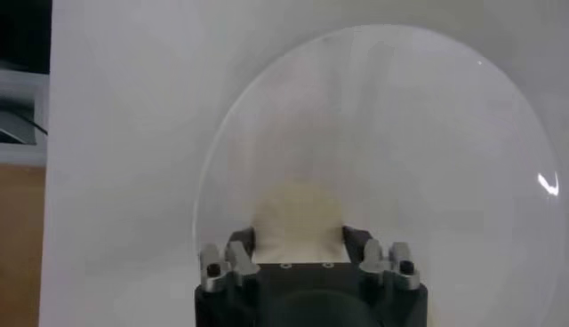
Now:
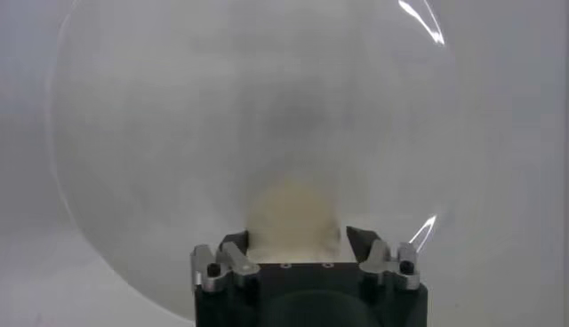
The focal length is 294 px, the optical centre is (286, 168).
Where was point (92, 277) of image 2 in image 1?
out of view
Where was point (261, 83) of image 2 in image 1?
[371, 179]
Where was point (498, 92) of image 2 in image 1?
out of view
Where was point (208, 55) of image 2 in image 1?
[328, 152]
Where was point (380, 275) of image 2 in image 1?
on the gripper
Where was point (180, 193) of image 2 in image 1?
hidden
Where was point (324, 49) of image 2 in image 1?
[430, 151]
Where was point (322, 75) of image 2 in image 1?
[426, 174]
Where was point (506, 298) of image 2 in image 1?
out of view
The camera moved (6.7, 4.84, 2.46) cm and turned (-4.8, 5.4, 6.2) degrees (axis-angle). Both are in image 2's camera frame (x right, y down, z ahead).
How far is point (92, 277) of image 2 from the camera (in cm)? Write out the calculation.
Match in image 1: out of view, so can't triangulate
Estimated depth ≈ 21.3 cm
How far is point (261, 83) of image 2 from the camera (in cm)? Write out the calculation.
Match in image 1: (371, 179)
Lens distortion: small
With the camera's turn undone = (371, 179) rotated by (4.8, -5.4, -6.2) degrees = (341, 147)
Parallax in x = 341 - 261 = 80 px
Pixels from centre = 341 - 286 = 55 px
Depth = (focal length · move right - pixels from centre · move ahead) / parallax = (294 · 6.7 - 55 · 2.46) / 80 = (1969.8 - 135.3) / 80 = 1834.5 / 80 = 22.9 cm
